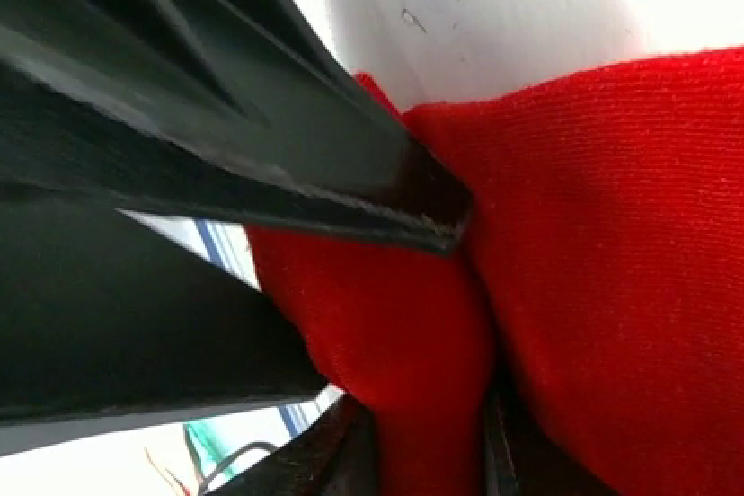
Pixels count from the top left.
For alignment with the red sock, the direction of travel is right.
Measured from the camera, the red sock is 8 cm away.
